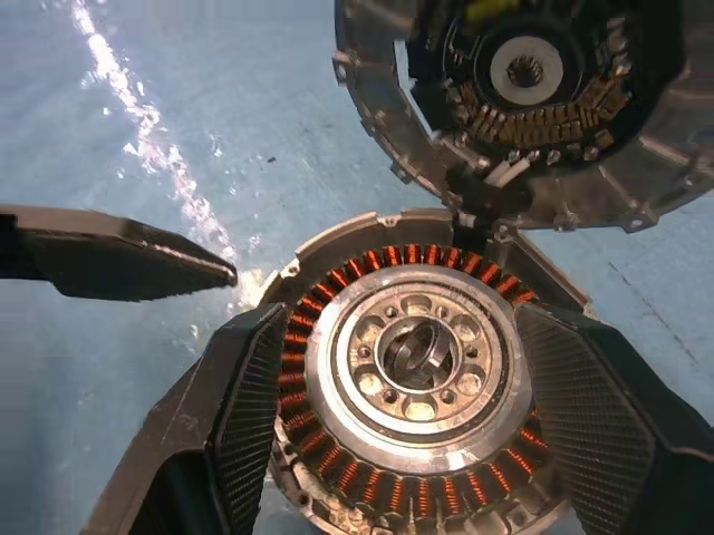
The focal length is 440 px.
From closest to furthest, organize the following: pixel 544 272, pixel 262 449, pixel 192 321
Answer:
pixel 262 449 < pixel 544 272 < pixel 192 321

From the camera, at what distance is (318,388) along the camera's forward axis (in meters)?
0.117

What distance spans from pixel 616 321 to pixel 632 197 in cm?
6.6

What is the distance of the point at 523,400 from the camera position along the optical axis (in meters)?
0.108

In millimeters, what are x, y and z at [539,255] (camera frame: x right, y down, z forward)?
(55, -3, 130)

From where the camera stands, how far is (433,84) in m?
0.108

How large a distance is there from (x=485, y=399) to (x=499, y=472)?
0.017 metres

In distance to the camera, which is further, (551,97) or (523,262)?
(523,262)

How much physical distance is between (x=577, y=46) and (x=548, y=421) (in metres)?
0.077

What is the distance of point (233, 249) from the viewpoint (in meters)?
0.180

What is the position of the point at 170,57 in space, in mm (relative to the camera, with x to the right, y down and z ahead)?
(-116, -133, 279)

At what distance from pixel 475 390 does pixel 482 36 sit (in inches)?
3.30

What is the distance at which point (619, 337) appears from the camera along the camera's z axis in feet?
0.255

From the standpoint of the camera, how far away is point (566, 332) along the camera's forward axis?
0.272 ft

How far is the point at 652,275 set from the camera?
159 mm

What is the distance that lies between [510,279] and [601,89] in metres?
0.054

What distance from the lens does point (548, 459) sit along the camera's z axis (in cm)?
10.1

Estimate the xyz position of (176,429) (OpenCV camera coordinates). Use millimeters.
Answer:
(-25, 23, 62)

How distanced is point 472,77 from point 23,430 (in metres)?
0.170

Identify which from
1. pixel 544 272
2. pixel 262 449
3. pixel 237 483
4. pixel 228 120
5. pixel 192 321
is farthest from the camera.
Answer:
pixel 228 120

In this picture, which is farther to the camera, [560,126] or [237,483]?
[560,126]

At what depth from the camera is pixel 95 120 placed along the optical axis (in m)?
0.244
